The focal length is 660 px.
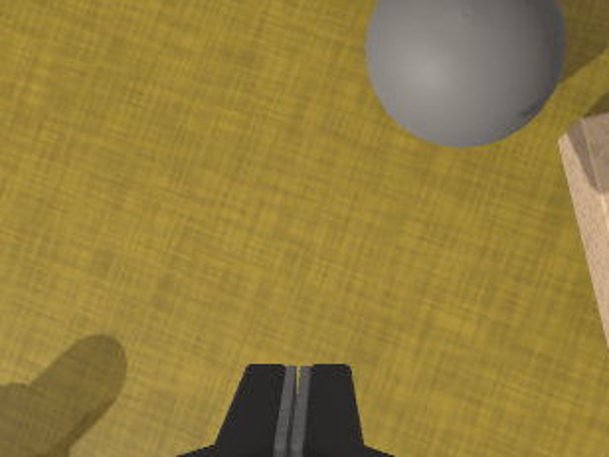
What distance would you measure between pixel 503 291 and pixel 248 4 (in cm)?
13.0

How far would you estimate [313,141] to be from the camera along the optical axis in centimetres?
22.0

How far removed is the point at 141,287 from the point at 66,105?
7.1 centimetres

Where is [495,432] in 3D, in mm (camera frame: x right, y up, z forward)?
(60, -64, 204)

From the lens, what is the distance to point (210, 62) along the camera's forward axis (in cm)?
22.9

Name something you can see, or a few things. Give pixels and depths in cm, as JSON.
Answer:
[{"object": "ball", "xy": [465, 46], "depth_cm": 15.7}]

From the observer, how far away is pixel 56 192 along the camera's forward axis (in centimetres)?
23.9

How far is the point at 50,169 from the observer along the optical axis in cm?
24.0

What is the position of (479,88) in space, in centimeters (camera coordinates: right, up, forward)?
(4.4, 3.5, 16.1)

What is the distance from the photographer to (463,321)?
0.208m

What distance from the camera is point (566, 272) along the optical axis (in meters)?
0.202

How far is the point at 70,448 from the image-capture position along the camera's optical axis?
0.766ft

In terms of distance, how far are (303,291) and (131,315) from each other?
6.1 cm

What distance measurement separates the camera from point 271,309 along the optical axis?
0.221 metres
